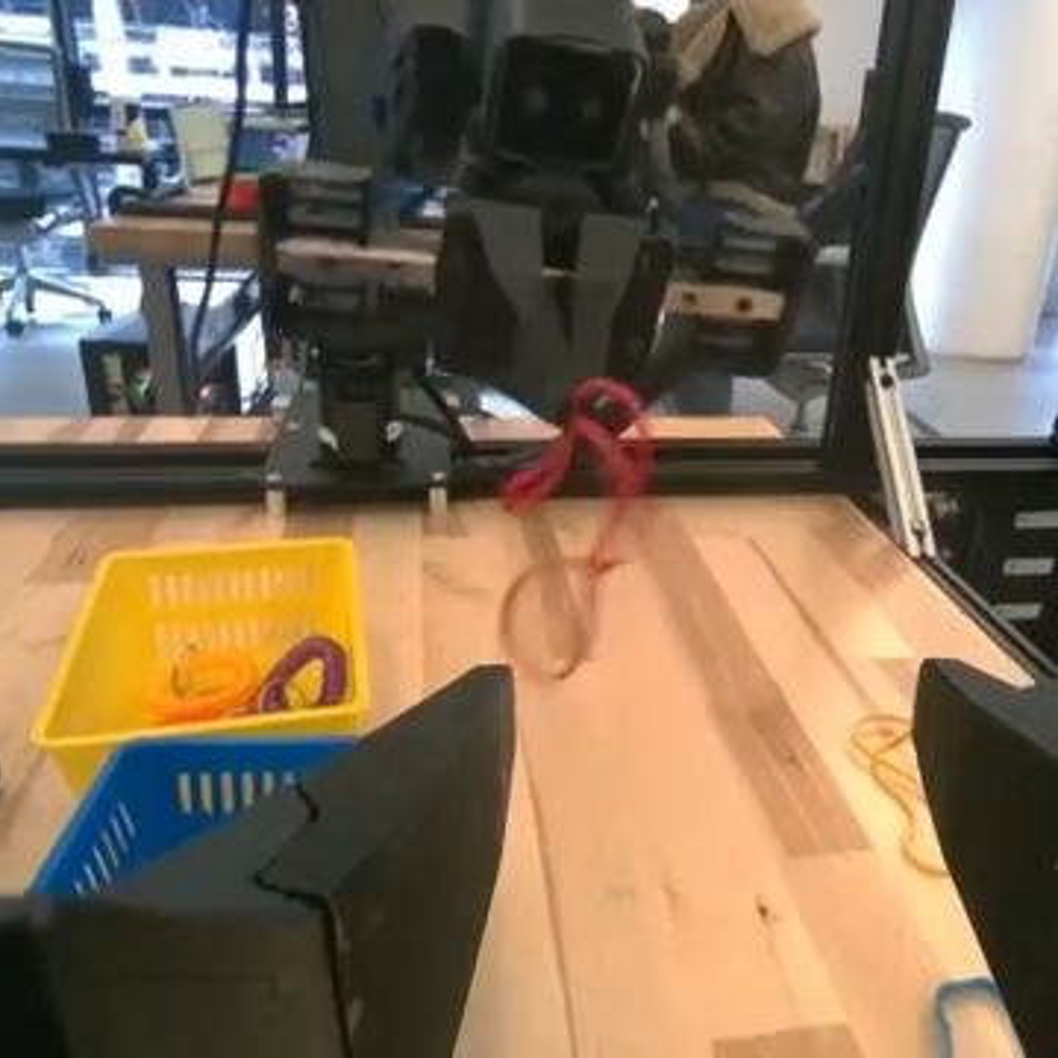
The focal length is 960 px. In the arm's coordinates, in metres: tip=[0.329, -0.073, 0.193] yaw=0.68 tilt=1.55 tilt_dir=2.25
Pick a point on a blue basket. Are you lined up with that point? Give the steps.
Blue basket: pixel (174, 783)
Spot straight below the gripper: below the picture
Gap right in the picture ≈ -0.164 m
Gap up in the picture ≈ 0.177 m
Picture right, in the arm's axes = (cos(yaw), sin(yaw)) = (cos(0.68), sin(0.68)) = (0.778, 0.629)
Picture up, in the arm's axes = (-sin(yaw), cos(yaw)) = (-0.629, 0.778)
Move = gap right × picture right + gap up × picture up = -0.164 × (0.778, 0.629) + 0.177 × (-0.629, 0.778) = (-0.239, 0.035) m
Goal = tip + move = (0.329, -0.073) + (-0.239, 0.035) = (0.090, -0.038) m
Distance to move = √((-0.239)² + 0.035²) = 0.242 m
Lined up (within 0.02 m)? 0.242 ≥ 0.02, so no
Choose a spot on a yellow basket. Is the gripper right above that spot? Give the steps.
Yellow basket: pixel (254, 598)
Spot straight below the gripper: below the picture
Gap right in the picture ≈ -0.193 m
Gap up in the picture ≈ 0.326 m
Picture right, in the arm's axes = (cos(yaw), sin(yaw)) = (cos(0.68), sin(0.68)) = (0.778, 0.629)
Picture up, in the arm's axes = (-sin(yaw), cos(yaw)) = (-0.629, 0.778)
Move = gap right × picture right + gap up × picture up = -0.193 × (0.778, 0.629) + 0.326 × (-0.629, 0.778) = (-0.355, 0.132) m
Goal = tip + move = (0.329, -0.073) + (-0.355, 0.132) = (-0.026, 0.059) m
Distance to move = √((-0.355)² + 0.132²) = 0.379 m
Lined up (within 0.02 m)? 0.379 ≥ 0.02, so no
